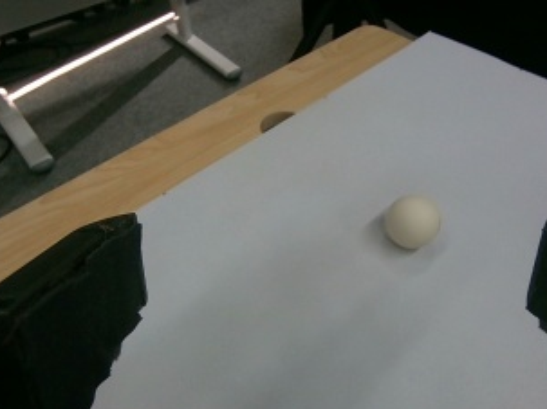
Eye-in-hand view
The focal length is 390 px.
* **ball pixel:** (x=412, y=222)
